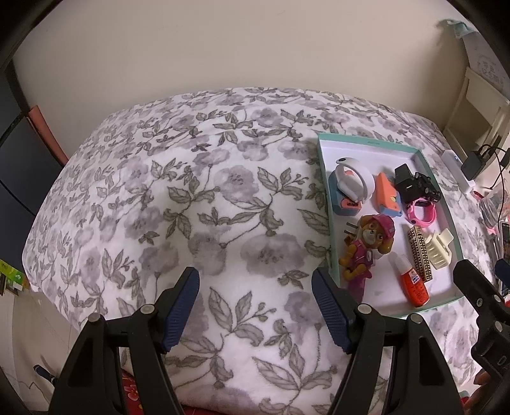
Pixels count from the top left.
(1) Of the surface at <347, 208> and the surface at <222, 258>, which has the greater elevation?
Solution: It's the surface at <347, 208>.
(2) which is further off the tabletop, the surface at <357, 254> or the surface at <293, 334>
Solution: It's the surface at <357, 254>.
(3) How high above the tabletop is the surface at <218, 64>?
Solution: It's 3.2 in up.
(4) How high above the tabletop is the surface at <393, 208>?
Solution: Its height is 0.9 in.
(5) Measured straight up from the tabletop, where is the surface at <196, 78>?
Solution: It's 1.7 in up.
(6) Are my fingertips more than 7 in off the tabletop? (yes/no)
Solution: no
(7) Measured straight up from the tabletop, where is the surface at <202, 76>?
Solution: It's 1.9 in up.
